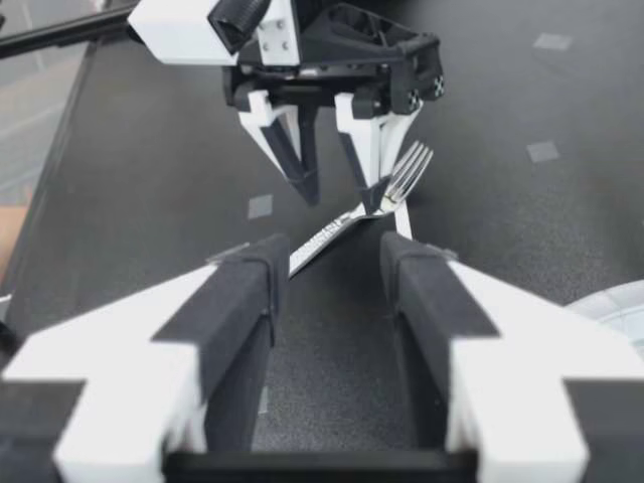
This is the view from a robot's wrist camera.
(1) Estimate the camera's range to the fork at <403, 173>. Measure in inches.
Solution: Its depth is about 19.2 inches.
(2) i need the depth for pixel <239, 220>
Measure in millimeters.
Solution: I'd estimate 500 millimeters.
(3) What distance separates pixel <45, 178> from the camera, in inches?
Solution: Roughly 23.8 inches from the viewpoint.
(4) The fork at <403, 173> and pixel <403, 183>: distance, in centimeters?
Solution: approx 1.1 centimeters
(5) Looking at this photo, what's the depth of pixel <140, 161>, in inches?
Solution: I'd say 23.0 inches.
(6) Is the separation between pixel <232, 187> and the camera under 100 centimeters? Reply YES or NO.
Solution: YES
